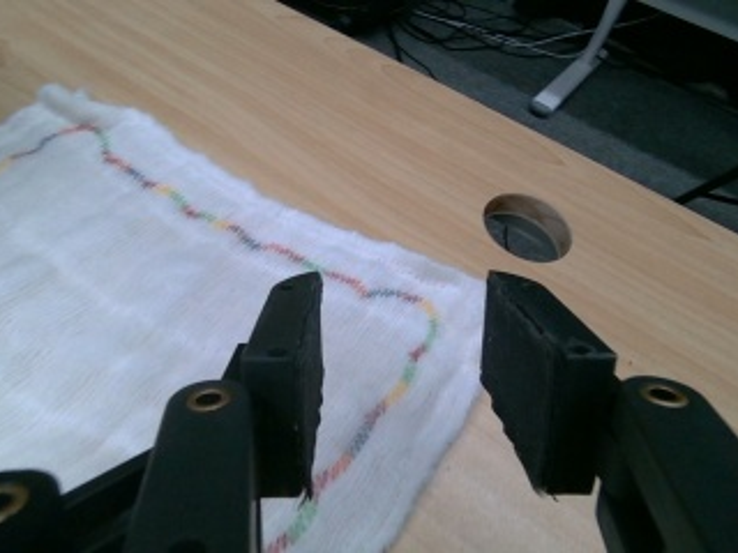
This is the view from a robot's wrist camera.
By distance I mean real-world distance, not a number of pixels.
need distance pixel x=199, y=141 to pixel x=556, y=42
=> Approx. 1.864 metres
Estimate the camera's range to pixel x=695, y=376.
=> Approx. 0.233 metres
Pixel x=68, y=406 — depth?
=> Approx. 0.179 metres
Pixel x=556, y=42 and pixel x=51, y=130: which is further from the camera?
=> Pixel x=556, y=42
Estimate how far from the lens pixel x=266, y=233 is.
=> Approx. 0.243 metres
